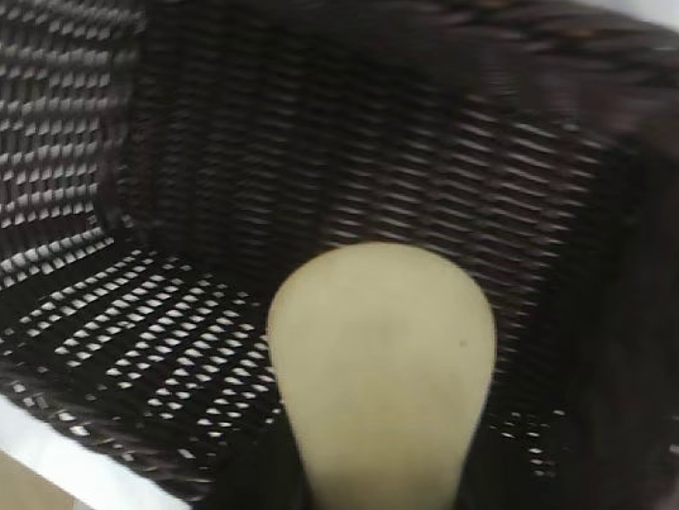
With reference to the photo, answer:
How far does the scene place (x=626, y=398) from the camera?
0.21m

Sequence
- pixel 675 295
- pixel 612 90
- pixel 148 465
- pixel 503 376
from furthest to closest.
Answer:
1. pixel 503 376
2. pixel 148 465
3. pixel 675 295
4. pixel 612 90

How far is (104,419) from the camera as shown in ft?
0.82

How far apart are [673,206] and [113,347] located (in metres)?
0.22

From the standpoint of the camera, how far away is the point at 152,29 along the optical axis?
29.9cm

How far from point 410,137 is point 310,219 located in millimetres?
58

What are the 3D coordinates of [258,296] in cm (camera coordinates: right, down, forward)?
(-3.8, 2.0, 30.9)

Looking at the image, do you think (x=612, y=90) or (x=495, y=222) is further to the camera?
(x=495, y=222)

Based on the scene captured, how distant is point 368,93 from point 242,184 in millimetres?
73

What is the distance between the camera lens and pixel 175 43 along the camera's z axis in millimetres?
296

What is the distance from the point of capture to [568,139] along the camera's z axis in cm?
25.0

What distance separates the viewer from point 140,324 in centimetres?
29.1

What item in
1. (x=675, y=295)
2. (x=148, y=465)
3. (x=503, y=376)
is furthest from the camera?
(x=503, y=376)

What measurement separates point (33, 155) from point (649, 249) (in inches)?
9.89

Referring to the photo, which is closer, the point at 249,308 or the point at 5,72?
the point at 5,72

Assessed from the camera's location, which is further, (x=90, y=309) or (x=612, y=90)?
(x=90, y=309)

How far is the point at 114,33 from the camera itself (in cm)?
29.3

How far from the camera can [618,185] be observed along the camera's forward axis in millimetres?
247

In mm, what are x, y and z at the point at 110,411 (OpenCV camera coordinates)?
(-87, 60, 252)

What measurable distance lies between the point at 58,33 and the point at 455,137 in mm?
169

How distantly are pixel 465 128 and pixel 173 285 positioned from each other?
155 mm

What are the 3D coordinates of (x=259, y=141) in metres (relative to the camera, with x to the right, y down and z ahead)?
(-0.036, -0.051, 0.291)

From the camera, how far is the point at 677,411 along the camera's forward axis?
18.1cm
